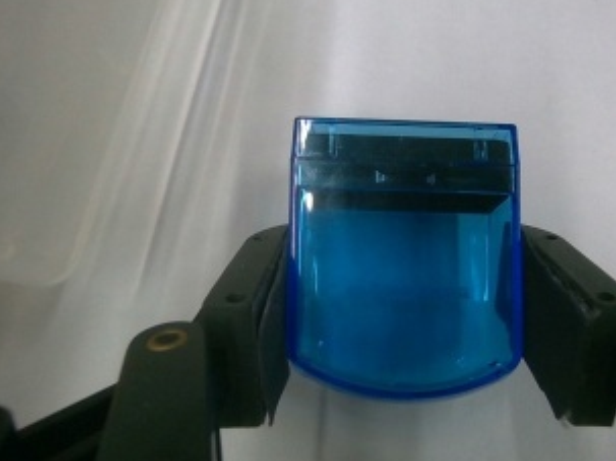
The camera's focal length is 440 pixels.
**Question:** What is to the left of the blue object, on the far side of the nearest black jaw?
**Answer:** A pale, see-through container

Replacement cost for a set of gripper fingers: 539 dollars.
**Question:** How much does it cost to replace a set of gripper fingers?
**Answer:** 539 dollars

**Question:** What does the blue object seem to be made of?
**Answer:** It seems to be made of translucent plastic.

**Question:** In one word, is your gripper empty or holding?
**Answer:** Holding

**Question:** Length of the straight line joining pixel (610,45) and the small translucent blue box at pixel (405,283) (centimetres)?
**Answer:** 13 cm

